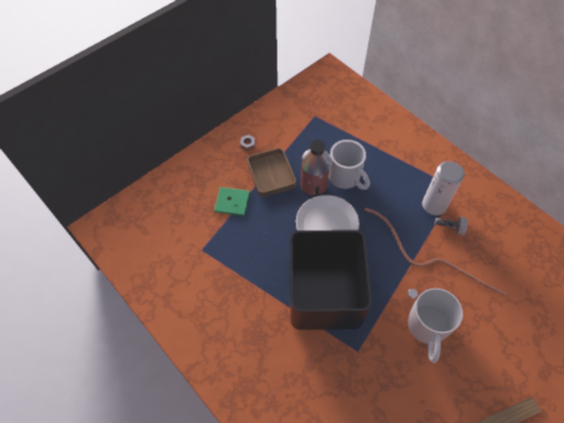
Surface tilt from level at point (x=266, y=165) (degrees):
0 deg
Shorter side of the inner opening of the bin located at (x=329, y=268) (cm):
13.3 centimeters
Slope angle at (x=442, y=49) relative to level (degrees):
90 deg
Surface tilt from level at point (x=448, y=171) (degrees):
0 deg
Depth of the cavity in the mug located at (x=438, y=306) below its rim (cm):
7.9 centimeters
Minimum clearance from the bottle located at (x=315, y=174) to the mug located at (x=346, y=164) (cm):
1.0 centimeters
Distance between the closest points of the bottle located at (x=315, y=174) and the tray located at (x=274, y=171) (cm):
1.2 centimeters
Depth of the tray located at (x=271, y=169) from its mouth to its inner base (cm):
1.7 centimeters
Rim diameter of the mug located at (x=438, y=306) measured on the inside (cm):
7.9 centimeters
